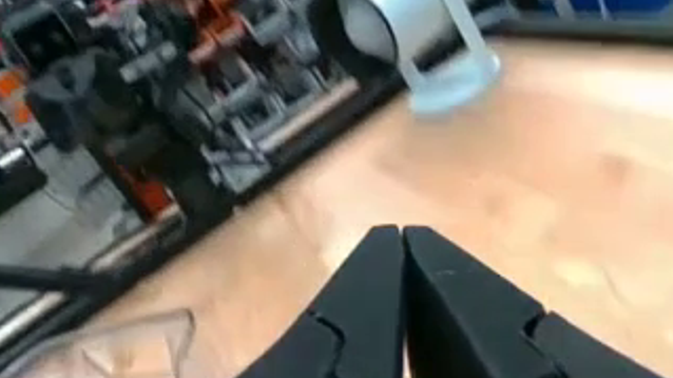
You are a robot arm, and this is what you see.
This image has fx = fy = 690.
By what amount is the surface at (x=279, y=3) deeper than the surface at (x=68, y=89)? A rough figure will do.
1703 mm.
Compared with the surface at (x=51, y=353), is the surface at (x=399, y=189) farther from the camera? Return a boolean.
False
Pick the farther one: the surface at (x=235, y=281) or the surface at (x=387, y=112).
The surface at (x=387, y=112).
